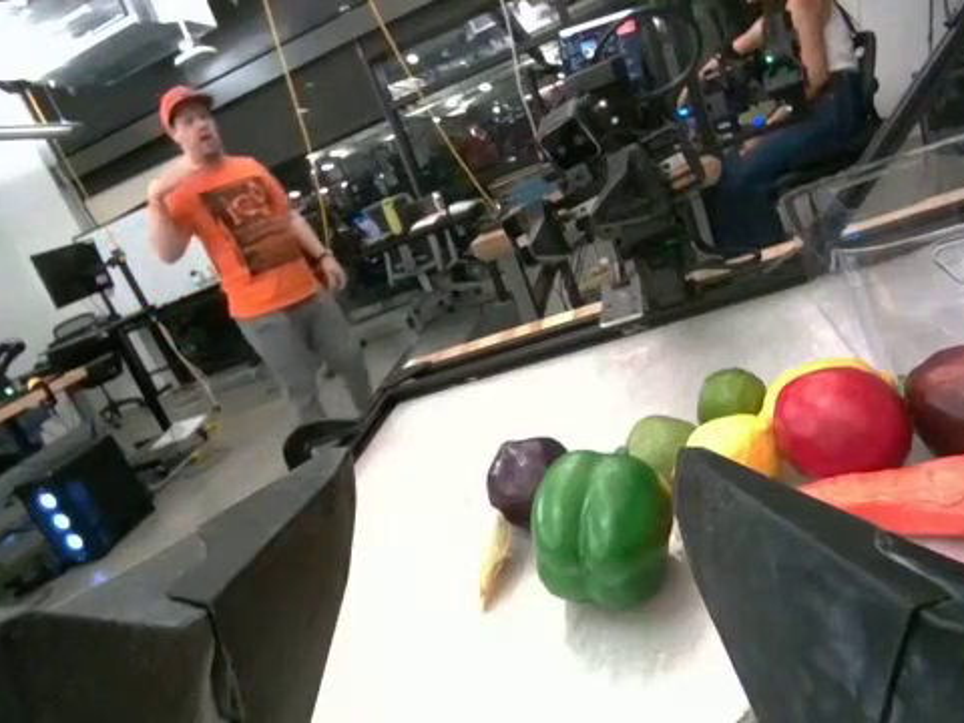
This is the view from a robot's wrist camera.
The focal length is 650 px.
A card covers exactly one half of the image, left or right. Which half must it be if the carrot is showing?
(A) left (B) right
A
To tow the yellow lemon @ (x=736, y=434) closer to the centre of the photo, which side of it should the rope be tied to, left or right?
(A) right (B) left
B
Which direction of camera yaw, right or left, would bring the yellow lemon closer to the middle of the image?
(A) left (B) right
B
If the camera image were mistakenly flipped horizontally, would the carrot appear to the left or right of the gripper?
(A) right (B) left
B
